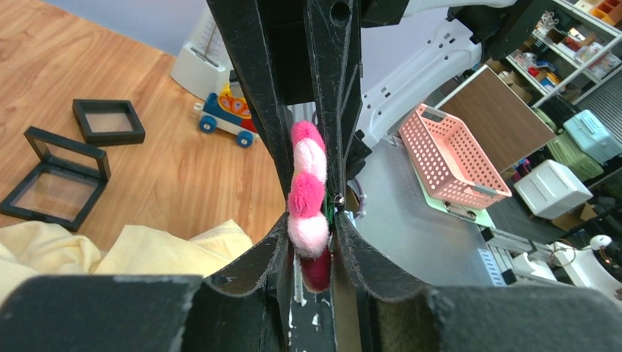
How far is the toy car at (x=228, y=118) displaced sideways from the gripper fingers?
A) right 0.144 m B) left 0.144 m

B) left 0.144 m

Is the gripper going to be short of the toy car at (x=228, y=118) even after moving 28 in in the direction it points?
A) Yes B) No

B) No

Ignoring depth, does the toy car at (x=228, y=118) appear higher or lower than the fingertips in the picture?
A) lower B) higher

B) higher

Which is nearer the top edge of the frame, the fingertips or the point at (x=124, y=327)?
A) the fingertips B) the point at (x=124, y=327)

A) the fingertips

